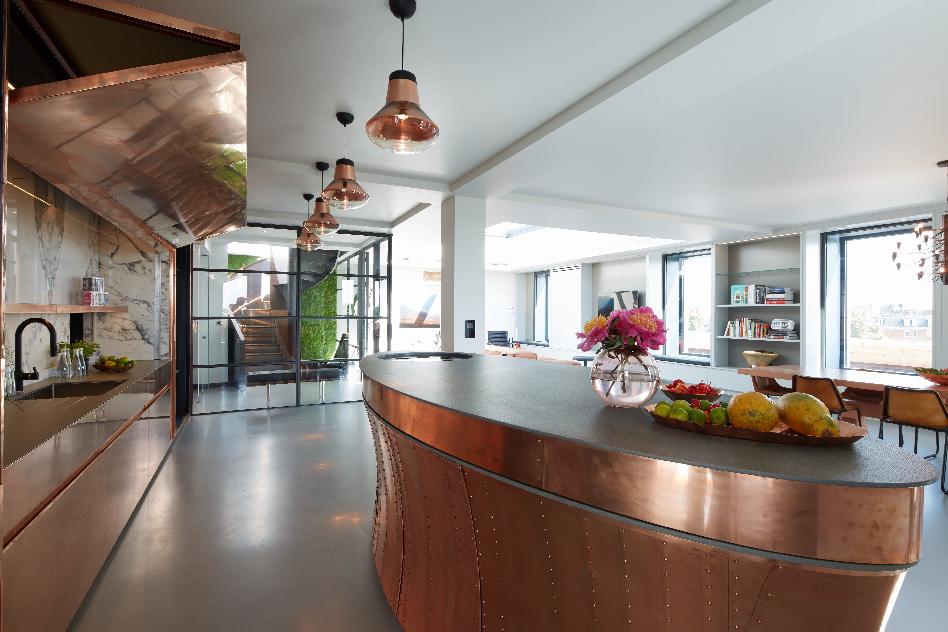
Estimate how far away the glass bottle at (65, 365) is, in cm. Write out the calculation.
Endpoints: (64, 348), (64, 378)
Physical span ≈ 19.9 cm
Apparent span = 378 − 348 = 30 px
Focal length ≈ 450 px
Distance = focal length × physical span ÷ apparent span = 450 × 19.9 ÷ 30 = 298.5 cm
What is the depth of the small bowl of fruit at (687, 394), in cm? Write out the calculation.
Endpoints: (662, 390), (723, 393)
Physical span ≈ 19.0 cm
Apparent span = √((723 − 662)² + (393 − 390)²) = 61 px
Distance = focal length × physical span ÷ apparent span = 450 × 19.0 ÷ 61 = 140.2 cm
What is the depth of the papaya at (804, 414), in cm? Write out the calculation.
Endpoints: (777, 400), (839, 433)
Physical span ≈ 16.4 cm
Apparent span = √((839 − 777)² + (433 − 400)²) = 70 px
Distance = focal length × physical span ÷ apparent span = 450 × 16.4 ÷ 70 = 105.4 cm
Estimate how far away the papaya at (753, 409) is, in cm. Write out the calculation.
Endpoints: (727, 411), (778, 411)
Physical span ≈ 12.4 cm
Apparent span = 778 − 727 = 51 px
Distance = focal length × physical span ÷ apparent span = 450 × 12.4 ÷ 51 = 109.4 cm
